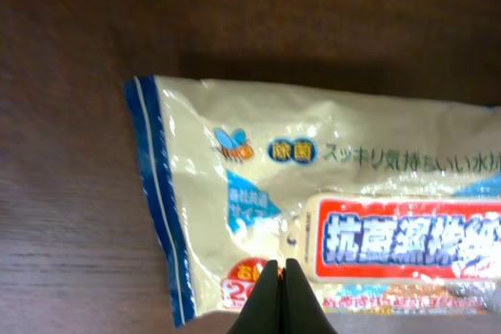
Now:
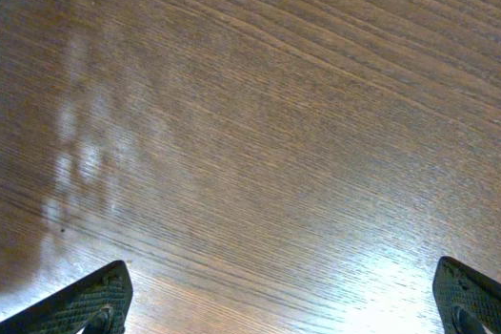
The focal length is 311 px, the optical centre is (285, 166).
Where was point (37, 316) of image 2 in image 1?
on the gripper
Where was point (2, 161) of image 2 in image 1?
out of view
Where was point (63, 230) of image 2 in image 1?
out of view
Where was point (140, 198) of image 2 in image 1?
out of view
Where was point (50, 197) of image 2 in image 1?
out of view
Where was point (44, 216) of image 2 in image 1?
out of view
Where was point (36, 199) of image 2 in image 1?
out of view
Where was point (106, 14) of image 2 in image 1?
out of view
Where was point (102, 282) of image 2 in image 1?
on the gripper
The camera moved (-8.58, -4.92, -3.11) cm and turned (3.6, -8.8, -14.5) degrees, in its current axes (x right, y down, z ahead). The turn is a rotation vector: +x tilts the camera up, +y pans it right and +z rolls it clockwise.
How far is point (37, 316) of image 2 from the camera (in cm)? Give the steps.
In image 1: it moves with the camera, so can't triangulate
Depth ~ 6.2 cm
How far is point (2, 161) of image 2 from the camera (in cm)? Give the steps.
In image 1: out of view, so can't triangulate
Depth ~ 20.8 cm
